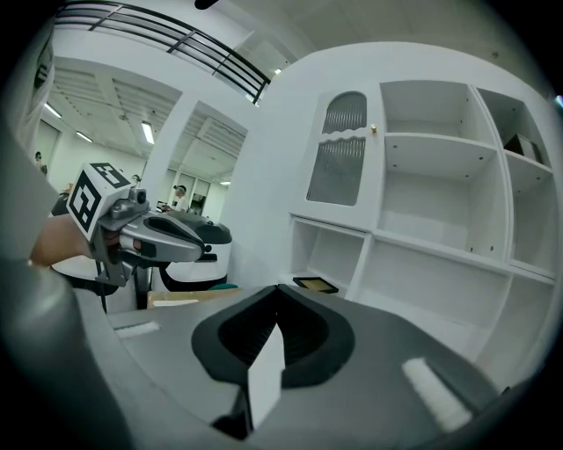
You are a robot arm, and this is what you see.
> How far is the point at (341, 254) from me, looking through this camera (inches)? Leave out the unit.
23.3
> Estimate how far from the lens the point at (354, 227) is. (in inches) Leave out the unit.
14.1
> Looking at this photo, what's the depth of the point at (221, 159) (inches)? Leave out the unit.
128.7
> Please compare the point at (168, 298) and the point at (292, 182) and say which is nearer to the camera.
point at (168, 298)
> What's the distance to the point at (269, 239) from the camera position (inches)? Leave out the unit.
38.3
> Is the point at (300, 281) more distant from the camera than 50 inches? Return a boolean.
False
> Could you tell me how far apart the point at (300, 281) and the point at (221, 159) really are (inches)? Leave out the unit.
148.8
